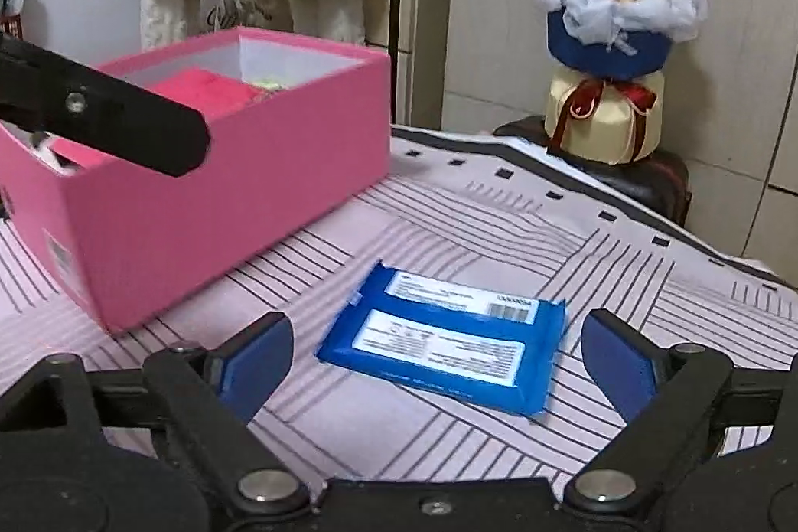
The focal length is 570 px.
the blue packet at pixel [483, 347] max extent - 12.5 centimeters
